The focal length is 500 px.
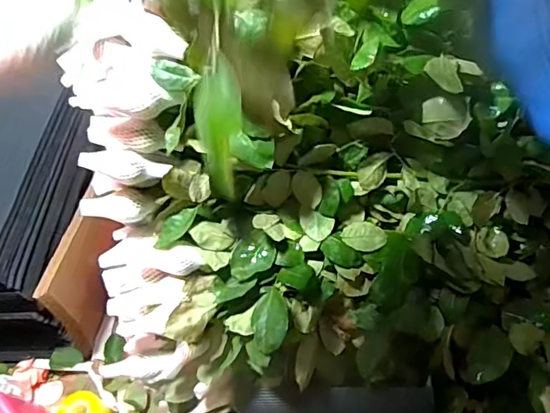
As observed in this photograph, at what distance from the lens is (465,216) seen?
19.65 inches

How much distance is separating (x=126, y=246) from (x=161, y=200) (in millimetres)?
68

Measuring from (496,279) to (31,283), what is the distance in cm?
61.3

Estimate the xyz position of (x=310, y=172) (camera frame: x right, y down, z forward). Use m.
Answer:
(0.038, -0.032, 0.497)

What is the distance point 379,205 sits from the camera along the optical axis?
0.51m

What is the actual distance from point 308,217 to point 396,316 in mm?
133

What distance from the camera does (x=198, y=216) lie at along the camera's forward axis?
0.50m

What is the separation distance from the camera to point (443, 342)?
478mm

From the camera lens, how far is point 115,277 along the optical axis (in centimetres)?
53.0

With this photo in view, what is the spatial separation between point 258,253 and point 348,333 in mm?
127

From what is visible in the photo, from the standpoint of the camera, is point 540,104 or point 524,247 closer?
point 540,104

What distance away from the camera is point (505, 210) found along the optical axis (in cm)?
51.7

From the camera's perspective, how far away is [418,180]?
1.648 ft

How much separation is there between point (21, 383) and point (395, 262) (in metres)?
0.65

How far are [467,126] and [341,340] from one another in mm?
246

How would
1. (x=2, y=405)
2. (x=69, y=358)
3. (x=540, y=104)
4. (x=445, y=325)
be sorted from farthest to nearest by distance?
1. (x=69, y=358)
2. (x=2, y=405)
3. (x=445, y=325)
4. (x=540, y=104)

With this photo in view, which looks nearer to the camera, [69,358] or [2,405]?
[2,405]

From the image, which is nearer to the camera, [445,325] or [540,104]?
[540,104]

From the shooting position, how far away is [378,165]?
0.49m

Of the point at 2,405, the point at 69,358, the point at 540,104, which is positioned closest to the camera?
the point at 540,104

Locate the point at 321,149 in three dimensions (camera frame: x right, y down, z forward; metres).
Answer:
(0.047, -0.053, 0.481)

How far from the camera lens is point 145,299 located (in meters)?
0.51

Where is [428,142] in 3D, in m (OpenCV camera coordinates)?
(0.150, -0.060, 0.474)
